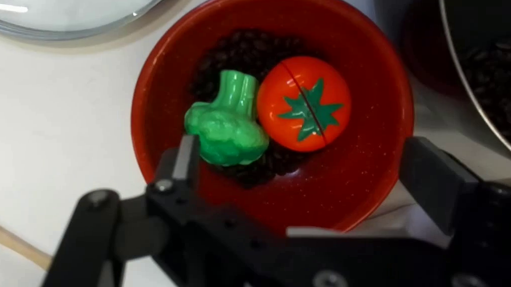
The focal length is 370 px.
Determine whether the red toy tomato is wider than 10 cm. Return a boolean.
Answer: false
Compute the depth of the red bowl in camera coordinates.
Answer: Close to 22.4 cm.
